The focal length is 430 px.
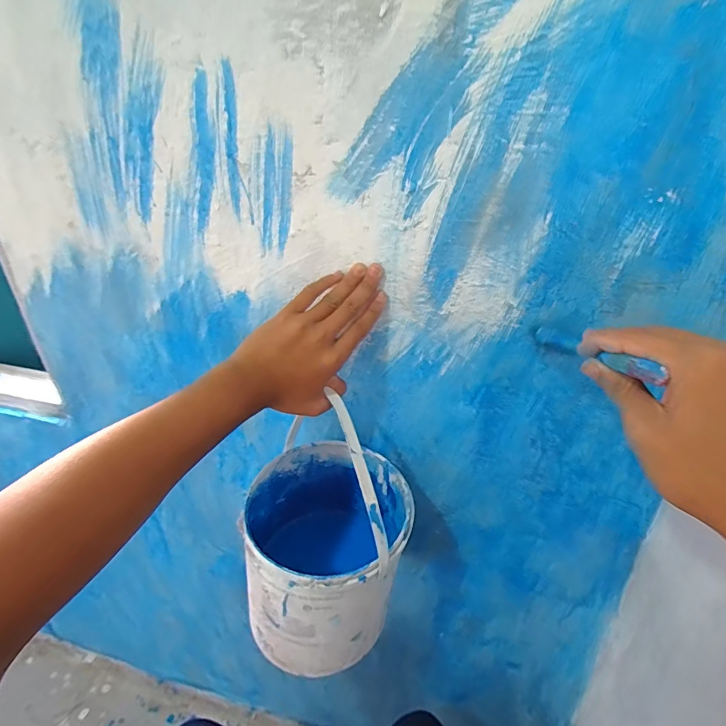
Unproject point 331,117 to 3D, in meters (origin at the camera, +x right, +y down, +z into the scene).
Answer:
(-0.028, -0.225, 0.378)

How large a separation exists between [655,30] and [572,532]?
523 mm

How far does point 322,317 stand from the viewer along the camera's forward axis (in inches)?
16.87

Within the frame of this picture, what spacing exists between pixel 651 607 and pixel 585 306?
1.218ft

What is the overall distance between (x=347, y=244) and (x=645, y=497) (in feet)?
1.446

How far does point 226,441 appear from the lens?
0.641 metres

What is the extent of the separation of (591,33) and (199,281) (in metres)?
0.453

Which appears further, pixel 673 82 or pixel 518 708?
pixel 518 708

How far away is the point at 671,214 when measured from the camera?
1.085 feet

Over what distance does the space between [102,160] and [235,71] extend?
0.624 ft

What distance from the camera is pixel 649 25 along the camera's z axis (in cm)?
27.3

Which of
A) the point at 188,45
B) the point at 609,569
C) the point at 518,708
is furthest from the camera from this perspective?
the point at 518,708

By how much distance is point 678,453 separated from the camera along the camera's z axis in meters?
0.220

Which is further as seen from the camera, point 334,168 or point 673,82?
point 334,168

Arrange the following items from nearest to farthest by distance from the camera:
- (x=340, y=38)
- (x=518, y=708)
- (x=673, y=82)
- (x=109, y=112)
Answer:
1. (x=673, y=82)
2. (x=340, y=38)
3. (x=109, y=112)
4. (x=518, y=708)

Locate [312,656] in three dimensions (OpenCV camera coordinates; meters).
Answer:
(-0.051, 0.314, 0.489)

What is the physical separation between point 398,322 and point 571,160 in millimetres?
225

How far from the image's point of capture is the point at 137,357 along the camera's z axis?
0.607 m

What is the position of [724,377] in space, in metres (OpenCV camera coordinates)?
(0.189, 0.007, 0.208)

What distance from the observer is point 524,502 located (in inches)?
20.91

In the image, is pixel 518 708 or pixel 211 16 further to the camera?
pixel 518 708

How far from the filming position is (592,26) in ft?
0.932

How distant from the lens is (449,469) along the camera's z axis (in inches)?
21.18
